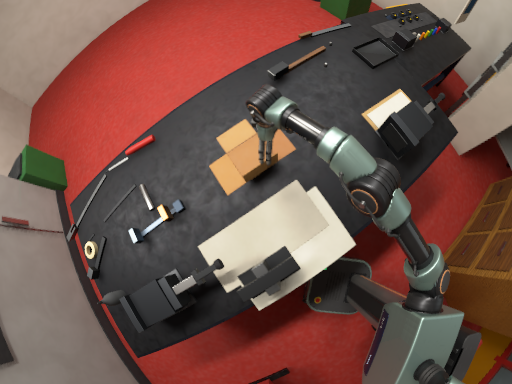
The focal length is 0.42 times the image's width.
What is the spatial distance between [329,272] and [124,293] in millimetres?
1295

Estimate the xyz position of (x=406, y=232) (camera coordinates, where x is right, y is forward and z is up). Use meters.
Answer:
(0.316, 0.367, -0.085)

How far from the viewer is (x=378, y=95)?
3.120ft

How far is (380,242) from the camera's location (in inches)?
62.37

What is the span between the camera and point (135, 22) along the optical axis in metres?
2.721

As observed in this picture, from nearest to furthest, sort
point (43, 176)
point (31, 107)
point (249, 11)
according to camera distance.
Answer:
point (43, 176) < point (249, 11) < point (31, 107)

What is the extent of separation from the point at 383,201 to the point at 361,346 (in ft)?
6.150

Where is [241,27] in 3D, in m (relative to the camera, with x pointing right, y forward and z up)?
(-0.193, 2.260, 2.188)

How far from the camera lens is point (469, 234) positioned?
1.295m

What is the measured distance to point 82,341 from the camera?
1.203 m

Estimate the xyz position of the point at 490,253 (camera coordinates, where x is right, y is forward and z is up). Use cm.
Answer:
(176.4, 85.6, -46.3)

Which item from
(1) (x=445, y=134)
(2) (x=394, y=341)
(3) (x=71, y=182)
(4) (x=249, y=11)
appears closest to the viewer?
(2) (x=394, y=341)

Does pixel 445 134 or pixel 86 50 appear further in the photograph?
pixel 86 50

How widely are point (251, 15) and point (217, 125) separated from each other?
99.44 inches

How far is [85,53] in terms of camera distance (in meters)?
2.807

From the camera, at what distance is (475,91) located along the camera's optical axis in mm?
1147

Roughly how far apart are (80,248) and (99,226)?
159.8 centimetres

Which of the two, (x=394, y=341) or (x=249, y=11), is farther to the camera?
(x=249, y=11)

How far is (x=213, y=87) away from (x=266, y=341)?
1941mm

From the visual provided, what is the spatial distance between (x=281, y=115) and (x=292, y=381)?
7.079 feet

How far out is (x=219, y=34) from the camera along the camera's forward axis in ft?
7.458

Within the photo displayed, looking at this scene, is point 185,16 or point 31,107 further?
point 31,107

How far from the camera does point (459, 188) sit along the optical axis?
1.549m
